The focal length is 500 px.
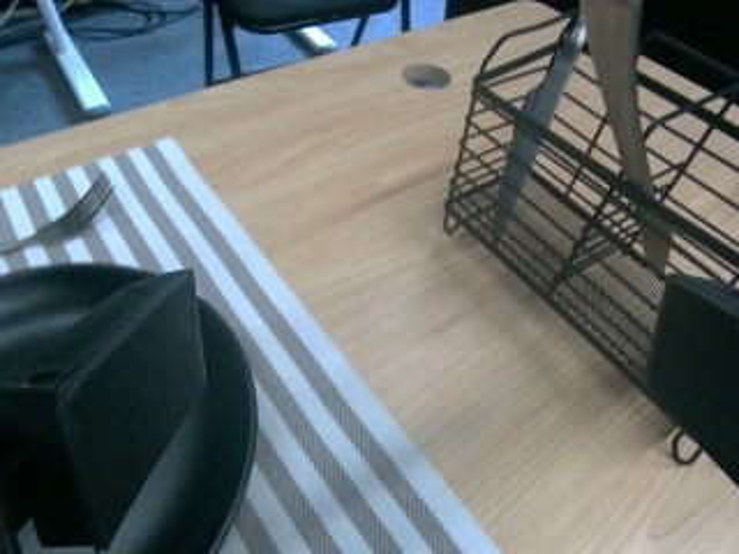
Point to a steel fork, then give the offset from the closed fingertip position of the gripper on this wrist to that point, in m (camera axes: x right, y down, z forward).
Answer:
(31,238), offset (-0.236, -0.033, 0.221)

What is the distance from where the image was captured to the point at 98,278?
0.288 meters

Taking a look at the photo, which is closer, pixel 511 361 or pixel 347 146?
pixel 511 361

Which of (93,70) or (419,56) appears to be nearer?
(419,56)

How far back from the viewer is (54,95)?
1.523 meters

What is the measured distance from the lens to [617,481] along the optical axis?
25.7 cm

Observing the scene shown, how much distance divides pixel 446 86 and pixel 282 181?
207 millimetres

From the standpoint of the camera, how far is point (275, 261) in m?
0.338

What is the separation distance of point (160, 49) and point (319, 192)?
1.643 m

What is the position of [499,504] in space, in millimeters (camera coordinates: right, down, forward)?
(65, 113, 247)

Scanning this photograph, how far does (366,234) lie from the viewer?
0.359 metres

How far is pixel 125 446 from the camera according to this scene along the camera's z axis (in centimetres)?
7.0

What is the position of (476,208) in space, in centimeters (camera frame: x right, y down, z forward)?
(7.4, -4.7, 34.3)

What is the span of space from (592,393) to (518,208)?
0.513 ft

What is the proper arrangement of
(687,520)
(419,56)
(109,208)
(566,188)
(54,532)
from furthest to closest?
(419,56)
(566,188)
(109,208)
(687,520)
(54,532)

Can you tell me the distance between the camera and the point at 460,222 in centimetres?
33.1

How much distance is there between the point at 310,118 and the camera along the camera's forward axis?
44.4 centimetres

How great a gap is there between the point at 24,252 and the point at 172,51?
63.93 inches
